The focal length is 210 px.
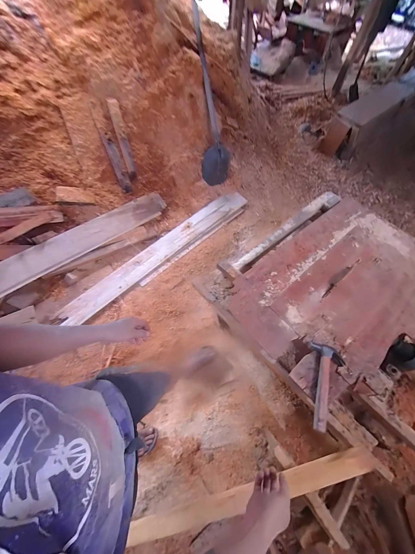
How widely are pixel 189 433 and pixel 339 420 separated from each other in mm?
727

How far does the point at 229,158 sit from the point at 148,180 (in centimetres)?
77.8

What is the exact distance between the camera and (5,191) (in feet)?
4.704

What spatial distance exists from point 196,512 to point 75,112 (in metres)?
2.379

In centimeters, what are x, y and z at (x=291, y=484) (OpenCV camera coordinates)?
(26.4, 65.6, 65.4)

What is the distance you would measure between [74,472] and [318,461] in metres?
0.742

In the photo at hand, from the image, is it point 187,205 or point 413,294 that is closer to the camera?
point 413,294

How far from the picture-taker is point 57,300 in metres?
1.396

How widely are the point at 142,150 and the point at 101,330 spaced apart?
5.470ft

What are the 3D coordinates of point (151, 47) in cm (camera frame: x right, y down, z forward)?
(-41.2, -167.1, 150.9)

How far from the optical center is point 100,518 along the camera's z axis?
0.284m

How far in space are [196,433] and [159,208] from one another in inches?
60.86

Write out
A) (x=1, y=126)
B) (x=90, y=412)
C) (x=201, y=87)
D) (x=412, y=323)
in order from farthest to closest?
(x=201, y=87) > (x=1, y=126) > (x=412, y=323) > (x=90, y=412)

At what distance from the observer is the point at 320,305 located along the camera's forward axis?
0.872 metres

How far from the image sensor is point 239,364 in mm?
1171

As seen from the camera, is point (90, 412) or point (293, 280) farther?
point (293, 280)

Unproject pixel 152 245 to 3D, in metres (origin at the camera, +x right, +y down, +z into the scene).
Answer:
(-0.426, -0.247, 1.605)

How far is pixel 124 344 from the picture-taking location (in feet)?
4.194

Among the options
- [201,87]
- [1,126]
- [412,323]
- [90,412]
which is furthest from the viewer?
[201,87]

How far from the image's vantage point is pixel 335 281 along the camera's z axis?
3.114ft

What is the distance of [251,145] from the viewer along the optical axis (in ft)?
6.680

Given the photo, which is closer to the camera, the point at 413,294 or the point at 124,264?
the point at 413,294

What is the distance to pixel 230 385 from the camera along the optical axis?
115.9cm
